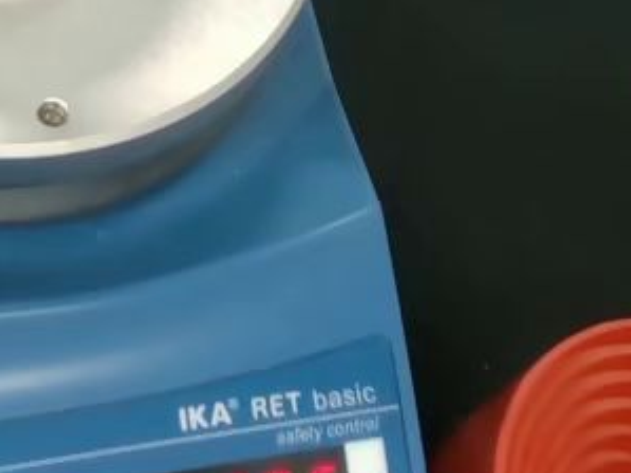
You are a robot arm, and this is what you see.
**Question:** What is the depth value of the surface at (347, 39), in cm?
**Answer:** The camera sees the surface at (347, 39) at a depth of 37.7 cm.

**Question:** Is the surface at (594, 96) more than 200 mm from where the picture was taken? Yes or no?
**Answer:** yes

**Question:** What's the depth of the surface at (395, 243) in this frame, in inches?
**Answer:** From where the picture was taken, the surface at (395, 243) is about 13.9 in away.

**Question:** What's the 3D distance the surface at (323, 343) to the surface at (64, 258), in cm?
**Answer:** Between the surface at (323, 343) and the surface at (64, 258), the distance is 5.7 cm.

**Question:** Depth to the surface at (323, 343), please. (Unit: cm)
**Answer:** Looking through the camera, the surface at (323, 343) is about 26.9 cm away.

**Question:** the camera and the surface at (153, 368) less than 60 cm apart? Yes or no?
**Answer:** yes

